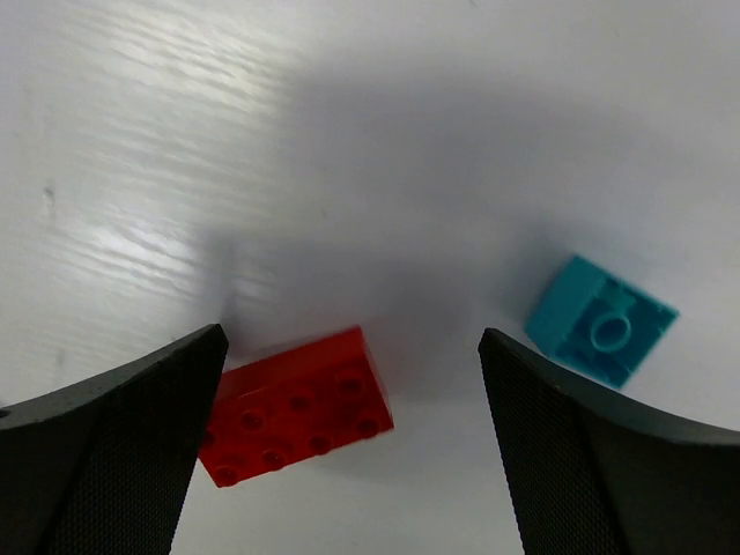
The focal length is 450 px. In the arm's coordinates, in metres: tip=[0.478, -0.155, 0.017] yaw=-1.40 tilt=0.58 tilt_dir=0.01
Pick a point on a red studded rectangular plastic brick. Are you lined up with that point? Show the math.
Red studded rectangular plastic brick: pixel (295, 422)
Going straight down, the gripper lands at: (350, 334)
Error right in the image: about -0.018 m
Error up in the image: about -0.021 m
Image right, in the arm's axes = (cos(yaw), sin(yaw)) = (cos(-1.40), sin(-1.40)) = (0.170, -0.985)
Image up, in the arm's axes = (-sin(yaw), cos(yaw)) = (0.985, 0.170)
Move = error right * image right + error up * image up = -0.018 * (0.170, -0.985) + (-0.021) * (0.985, 0.170) = (-0.024, 0.014) m
New position = tip + move = (0.478, -0.155) + (-0.024, 0.014) = (0.454, -0.141) m
Length of the move = sqrt((-0.024)^2 + 0.014^2) = 0.028 m
Lined up (within 0.02 m)? 0.028 >= 0.02, so no
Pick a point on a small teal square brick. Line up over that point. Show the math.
Small teal square brick: pixel (601, 320)
Going straight down, the gripper lands at: (350, 334)
Error right in the image: about 0.075 m
Error up in the image: about 0.010 m
Image right, in the arm's axes = (cos(yaw), sin(yaw)) = (cos(-1.40), sin(-1.40)) = (0.170, -0.985)
Image up, in the arm's axes = (-sin(yaw), cos(yaw)) = (0.985, 0.170)
Move = error right * image right + error up * image up = 0.075 * (0.170, -0.985) + 0.010 * (0.985, 0.170) = (0.023, -0.072) m
New position = tip + move = (0.478, -0.155) + (0.023, -0.072) = (0.501, -0.227) m
Length of the move = sqrt(0.023^2 + (-0.072)^2) = 0.076 m
Lined up already (within 0.02 m)? 0.076 >= 0.02, so no
